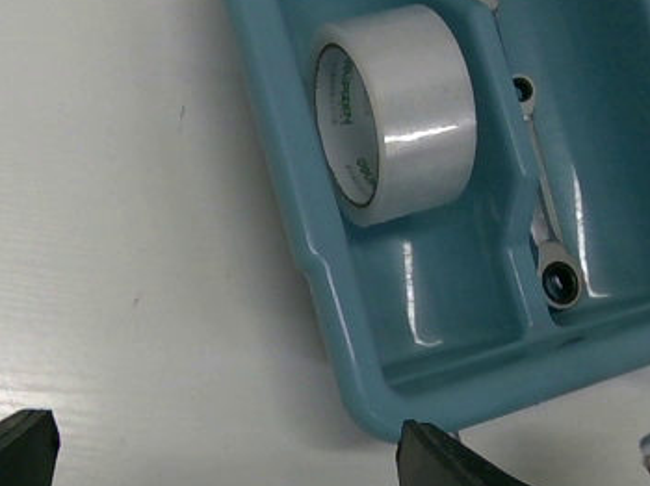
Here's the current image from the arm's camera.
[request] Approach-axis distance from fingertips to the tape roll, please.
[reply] ~20.6 centimeters
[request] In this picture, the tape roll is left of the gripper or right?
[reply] right
